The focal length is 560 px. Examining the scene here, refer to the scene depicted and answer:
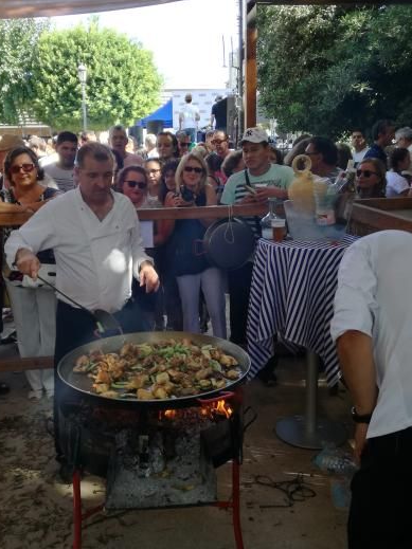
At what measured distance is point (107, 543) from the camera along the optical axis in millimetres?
2865

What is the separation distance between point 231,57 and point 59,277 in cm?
2279

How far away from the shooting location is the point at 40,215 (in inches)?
128

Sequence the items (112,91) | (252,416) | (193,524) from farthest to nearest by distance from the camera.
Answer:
(112,91), (252,416), (193,524)

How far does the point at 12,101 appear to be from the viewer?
124 feet

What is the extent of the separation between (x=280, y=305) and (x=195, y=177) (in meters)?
1.61

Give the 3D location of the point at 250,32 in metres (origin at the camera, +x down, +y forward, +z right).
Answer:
(-2.85, 6.60, 0.52)

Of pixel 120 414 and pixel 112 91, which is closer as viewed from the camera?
pixel 120 414

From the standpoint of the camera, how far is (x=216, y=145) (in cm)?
906

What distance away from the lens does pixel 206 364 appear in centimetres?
262

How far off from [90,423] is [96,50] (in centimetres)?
3760

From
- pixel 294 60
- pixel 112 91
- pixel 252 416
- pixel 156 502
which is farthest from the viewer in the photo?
pixel 112 91

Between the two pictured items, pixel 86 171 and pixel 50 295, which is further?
pixel 50 295

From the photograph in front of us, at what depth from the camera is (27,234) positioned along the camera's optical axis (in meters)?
3.21

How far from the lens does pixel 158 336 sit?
3033mm

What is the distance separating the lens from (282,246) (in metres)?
3.47

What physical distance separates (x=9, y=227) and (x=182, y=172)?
1474mm

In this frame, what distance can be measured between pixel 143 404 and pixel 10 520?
1.47 metres

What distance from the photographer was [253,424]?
161 inches

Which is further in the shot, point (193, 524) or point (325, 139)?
point (325, 139)

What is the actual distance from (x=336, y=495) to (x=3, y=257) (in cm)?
292

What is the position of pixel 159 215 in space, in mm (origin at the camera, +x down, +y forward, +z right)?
(-450, 4241, -354)

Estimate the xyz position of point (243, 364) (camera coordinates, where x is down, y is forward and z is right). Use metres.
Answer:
(0.43, 2.69, 0.18)
